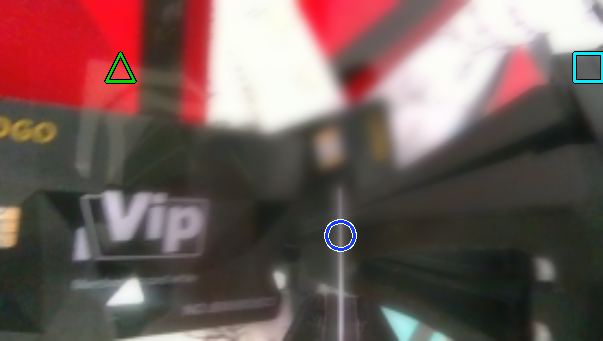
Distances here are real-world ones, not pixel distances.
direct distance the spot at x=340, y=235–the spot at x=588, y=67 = 7.9 cm
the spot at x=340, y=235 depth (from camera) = 13.0 cm
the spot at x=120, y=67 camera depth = 11.5 cm
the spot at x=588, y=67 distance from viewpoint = 12.4 cm
